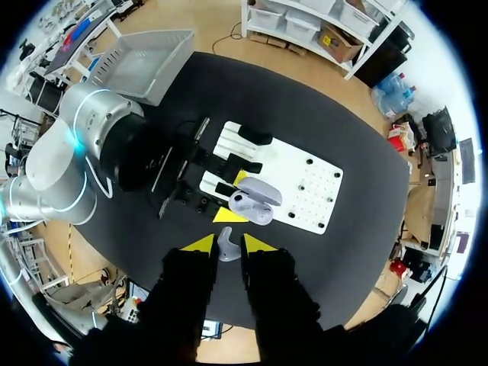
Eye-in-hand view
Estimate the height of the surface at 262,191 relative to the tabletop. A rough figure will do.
18 cm.
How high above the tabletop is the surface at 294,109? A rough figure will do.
0 cm.
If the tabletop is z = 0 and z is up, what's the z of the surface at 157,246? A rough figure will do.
0 cm.
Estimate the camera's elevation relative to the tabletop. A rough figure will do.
33 cm.
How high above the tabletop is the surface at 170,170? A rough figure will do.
16 cm.
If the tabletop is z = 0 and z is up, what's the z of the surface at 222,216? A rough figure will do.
16 cm.
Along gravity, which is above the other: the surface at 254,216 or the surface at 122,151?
The surface at 122,151.
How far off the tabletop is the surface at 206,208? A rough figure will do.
16 cm.
